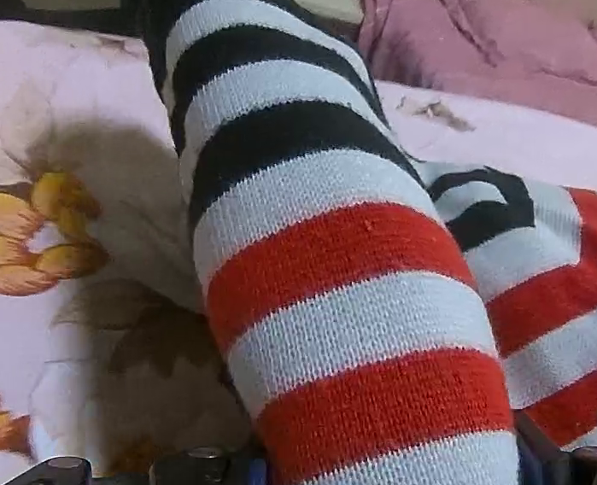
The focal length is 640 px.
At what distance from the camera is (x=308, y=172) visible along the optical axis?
12.7cm

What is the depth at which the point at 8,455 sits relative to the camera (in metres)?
0.177

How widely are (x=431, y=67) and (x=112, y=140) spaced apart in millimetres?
1177

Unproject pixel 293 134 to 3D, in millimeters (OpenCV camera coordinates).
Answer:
(-1, -22, 133)

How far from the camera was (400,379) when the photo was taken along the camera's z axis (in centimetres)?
10.3

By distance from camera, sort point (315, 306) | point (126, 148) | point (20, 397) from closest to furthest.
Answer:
point (315, 306) < point (20, 397) < point (126, 148)

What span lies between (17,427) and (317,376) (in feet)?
0.414

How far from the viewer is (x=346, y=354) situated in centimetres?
10.7

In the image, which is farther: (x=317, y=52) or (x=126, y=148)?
(x=126, y=148)

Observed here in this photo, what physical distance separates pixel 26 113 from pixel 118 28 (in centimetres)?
74.1

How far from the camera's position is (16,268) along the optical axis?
0.725 feet

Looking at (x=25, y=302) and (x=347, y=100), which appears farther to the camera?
(x=25, y=302)

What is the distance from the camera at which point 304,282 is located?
0.381 feet

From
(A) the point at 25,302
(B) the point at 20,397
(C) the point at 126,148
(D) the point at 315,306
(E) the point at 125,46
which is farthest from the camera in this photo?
(E) the point at 125,46

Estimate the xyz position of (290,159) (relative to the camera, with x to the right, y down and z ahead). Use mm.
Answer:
(-2, -17, 129)

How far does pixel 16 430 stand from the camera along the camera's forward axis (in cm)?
18.3

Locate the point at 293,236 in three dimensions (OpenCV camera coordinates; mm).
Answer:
(-1, -1, 121)

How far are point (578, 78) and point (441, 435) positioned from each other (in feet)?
5.756

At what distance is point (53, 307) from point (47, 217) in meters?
0.043

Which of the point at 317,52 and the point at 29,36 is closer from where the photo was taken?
the point at 317,52

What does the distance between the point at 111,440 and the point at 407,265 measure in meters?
0.129

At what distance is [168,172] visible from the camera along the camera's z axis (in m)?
0.288

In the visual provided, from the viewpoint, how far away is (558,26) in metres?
1.662
